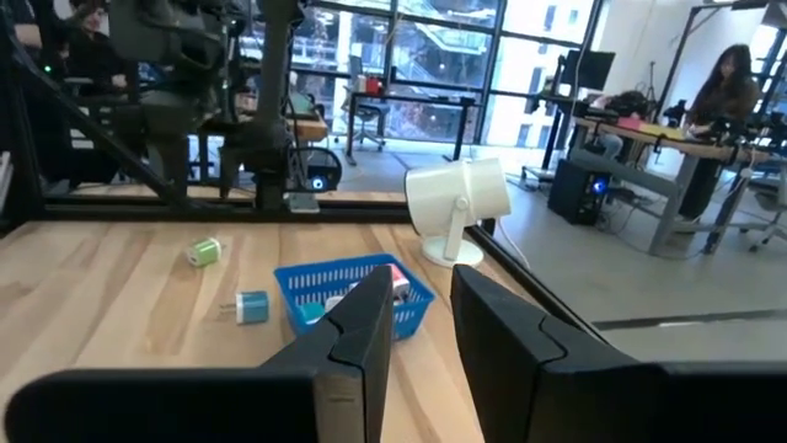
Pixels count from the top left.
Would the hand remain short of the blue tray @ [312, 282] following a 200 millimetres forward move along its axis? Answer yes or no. Yes.
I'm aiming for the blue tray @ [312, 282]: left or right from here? Hmm, left.
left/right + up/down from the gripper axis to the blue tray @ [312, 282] Move the gripper 103 millimetres to the left and 182 millimetres down.
